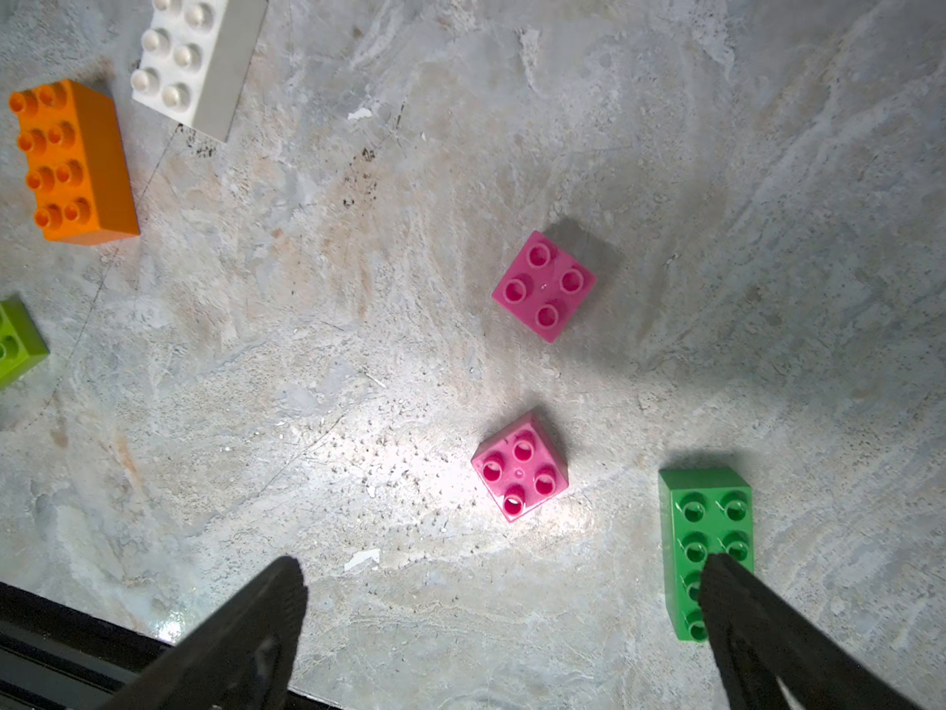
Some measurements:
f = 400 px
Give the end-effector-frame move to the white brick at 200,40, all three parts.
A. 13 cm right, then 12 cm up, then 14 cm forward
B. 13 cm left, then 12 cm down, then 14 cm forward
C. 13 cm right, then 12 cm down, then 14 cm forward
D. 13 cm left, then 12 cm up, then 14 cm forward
D.
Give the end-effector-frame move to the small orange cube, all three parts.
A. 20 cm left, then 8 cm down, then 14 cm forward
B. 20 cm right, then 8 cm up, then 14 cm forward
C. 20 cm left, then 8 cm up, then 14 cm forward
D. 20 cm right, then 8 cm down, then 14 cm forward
C.
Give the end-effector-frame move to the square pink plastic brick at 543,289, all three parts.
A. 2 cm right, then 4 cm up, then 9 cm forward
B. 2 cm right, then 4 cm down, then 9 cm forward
A.
